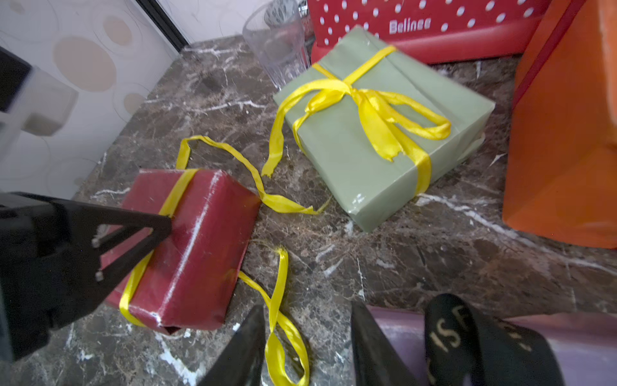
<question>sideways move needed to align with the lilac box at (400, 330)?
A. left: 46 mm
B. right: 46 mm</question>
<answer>B</answer>
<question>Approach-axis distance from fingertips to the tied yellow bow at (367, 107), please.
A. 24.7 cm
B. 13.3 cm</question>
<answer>B</answer>
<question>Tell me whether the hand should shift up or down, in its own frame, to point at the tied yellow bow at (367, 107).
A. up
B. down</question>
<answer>A</answer>
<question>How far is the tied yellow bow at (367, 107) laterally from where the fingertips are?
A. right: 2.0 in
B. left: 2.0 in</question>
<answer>A</answer>
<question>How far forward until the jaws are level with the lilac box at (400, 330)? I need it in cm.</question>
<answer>0.5 cm.</answer>
